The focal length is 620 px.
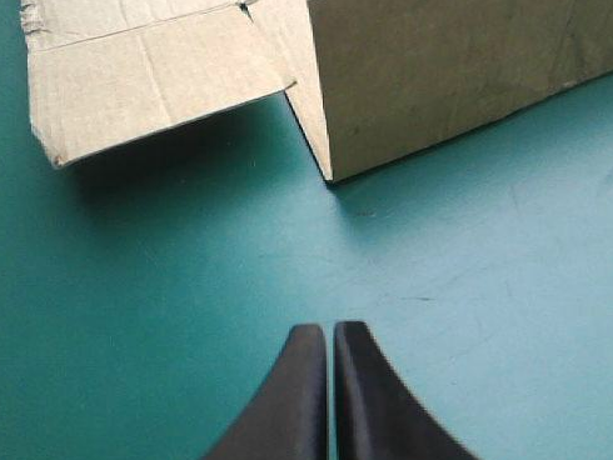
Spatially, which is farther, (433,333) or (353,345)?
(433,333)

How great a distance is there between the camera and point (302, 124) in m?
0.26

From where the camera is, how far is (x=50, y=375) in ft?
0.75

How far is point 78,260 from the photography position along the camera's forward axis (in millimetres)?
246

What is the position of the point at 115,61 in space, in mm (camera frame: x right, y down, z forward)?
(-81, -72, 265)

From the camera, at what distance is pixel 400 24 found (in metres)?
0.19

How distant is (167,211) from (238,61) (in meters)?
0.07

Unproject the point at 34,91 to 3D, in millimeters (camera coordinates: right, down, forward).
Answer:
(-109, -56, 251)

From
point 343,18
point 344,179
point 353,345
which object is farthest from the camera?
point 344,179

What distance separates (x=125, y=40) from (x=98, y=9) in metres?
0.03

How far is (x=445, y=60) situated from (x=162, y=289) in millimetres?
134

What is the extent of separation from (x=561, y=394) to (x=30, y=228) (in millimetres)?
208

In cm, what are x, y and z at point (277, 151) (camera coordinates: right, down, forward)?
(-1.2, -3.2, 25.4)

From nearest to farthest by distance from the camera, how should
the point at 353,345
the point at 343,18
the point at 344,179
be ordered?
the point at 353,345 → the point at 343,18 → the point at 344,179

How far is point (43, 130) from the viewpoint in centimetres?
23.0

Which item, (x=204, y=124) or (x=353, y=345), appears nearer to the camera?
(x=353, y=345)

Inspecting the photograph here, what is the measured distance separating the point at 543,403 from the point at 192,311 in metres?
0.13

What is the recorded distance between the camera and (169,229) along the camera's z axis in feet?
0.81

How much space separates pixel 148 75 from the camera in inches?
9.92

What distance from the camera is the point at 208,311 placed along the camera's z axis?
0.765 ft

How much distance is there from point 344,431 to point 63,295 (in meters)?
0.17

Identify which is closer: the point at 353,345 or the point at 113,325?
the point at 353,345

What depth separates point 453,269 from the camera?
0.754ft
